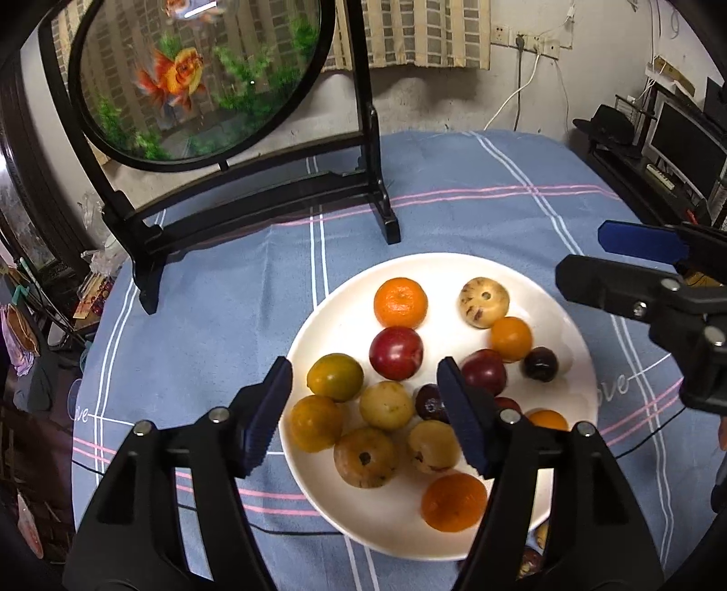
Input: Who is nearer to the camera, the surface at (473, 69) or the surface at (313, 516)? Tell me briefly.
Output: The surface at (313, 516) is the nearer one.
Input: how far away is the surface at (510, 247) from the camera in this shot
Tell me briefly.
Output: It's roughly 28.6 cm from the lens.
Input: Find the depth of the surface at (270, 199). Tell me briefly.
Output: Maybe 32.2 cm.
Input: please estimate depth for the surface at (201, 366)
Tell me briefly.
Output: Somewhere near 24.2 cm.
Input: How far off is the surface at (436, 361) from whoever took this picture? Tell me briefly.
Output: It's about 22.4 cm away.
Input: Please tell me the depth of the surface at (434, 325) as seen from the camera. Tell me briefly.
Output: It's 24.3 cm away.
